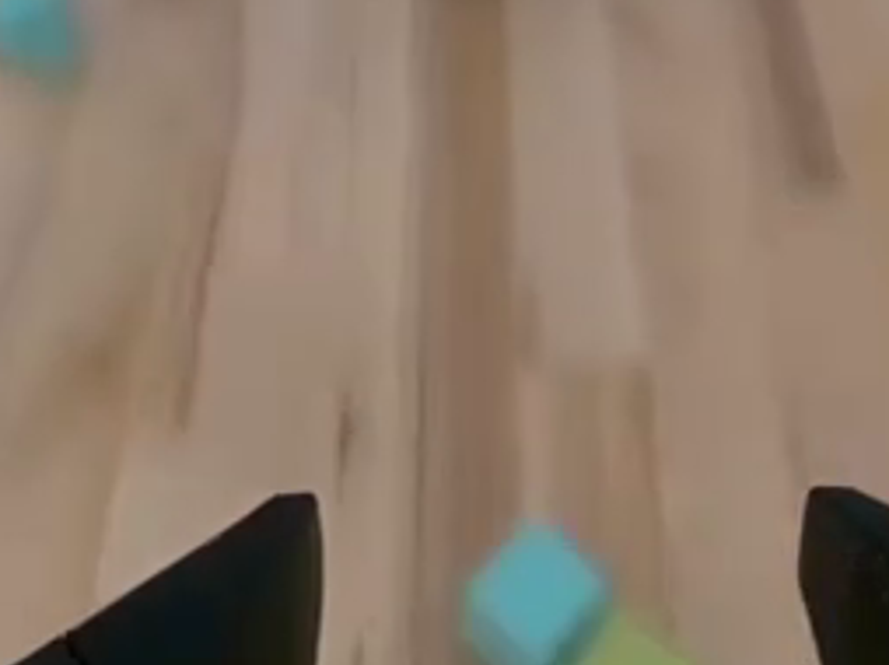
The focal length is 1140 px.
For my lab report, what is the width of the cyan block located at (540, 586)? Use a full sentence.
=> The span of the cyan block located at (540, 586) from edge to edge is 3.9 centimetres.
How far away from the viewer does the cyan block located at (540, 586) sit? Use a full sentence.
=> The camera's distance to the cyan block located at (540, 586) comes out to 31.3 centimetres.
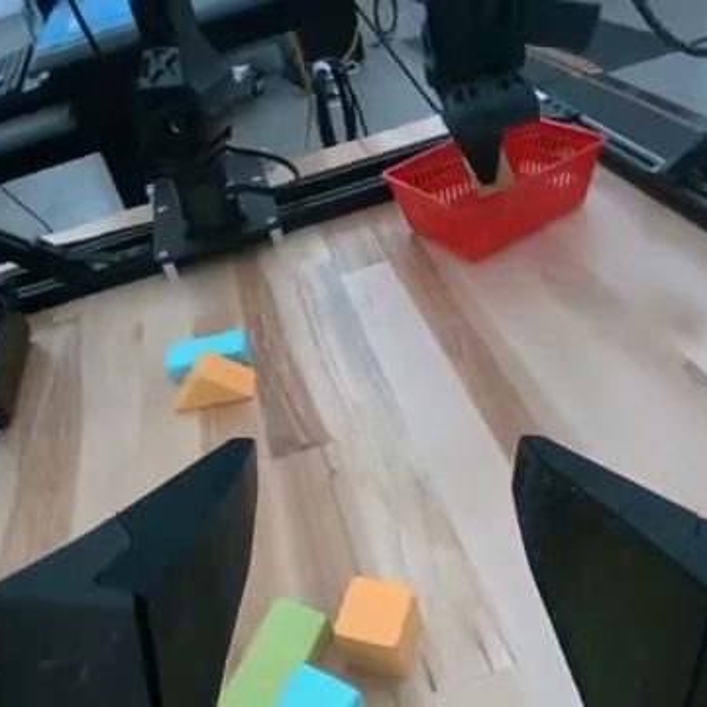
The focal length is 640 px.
For my lab report, what is the width of the orange block located at (380, 615)? Use a full sentence.
=> The span of the orange block located at (380, 615) from edge to edge is 3.7 centimetres.
How far away from the viewer does the green block located at (291, 637) sit? Use a full sentence.
=> The camera's distance to the green block located at (291, 637) comes out to 29.1 centimetres.
